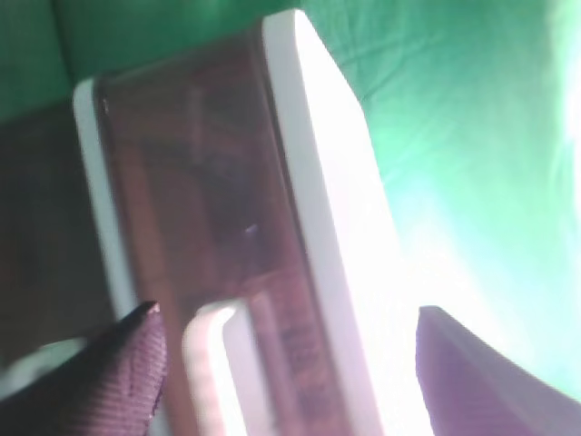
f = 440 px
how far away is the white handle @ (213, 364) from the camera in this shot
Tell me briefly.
Depth: 148 millimetres.
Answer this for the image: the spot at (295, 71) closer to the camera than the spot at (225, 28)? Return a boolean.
True
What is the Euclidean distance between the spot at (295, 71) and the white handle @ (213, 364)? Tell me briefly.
approx 107 millimetres
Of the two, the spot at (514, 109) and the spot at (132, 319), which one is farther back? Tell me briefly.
The spot at (514, 109), I'd say.
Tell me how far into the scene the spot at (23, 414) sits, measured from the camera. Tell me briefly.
Estimated at 67 millimetres.
